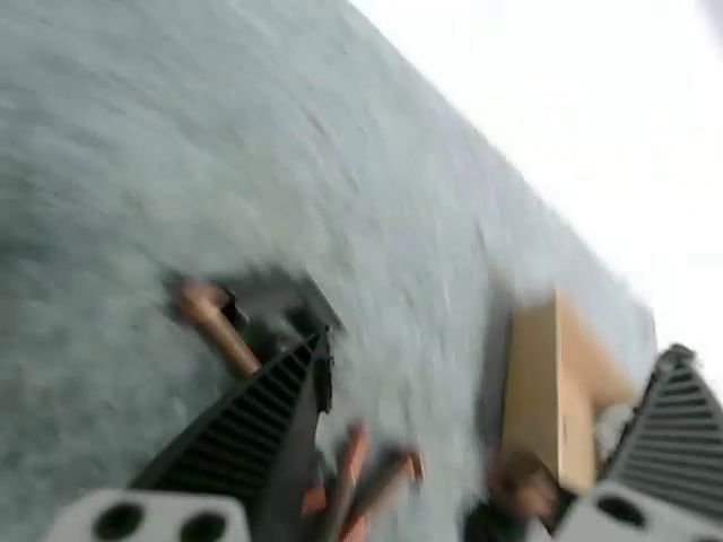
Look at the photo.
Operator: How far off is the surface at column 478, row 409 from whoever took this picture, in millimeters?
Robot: 297 mm
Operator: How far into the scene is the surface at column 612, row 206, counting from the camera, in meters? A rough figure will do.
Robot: 0.61 m
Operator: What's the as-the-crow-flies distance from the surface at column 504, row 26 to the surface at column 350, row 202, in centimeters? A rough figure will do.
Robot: 26 cm
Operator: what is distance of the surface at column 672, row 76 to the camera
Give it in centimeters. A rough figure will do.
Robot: 47 cm
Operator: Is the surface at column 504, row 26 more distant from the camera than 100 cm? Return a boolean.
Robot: False
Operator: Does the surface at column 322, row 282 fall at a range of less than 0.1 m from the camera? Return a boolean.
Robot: False
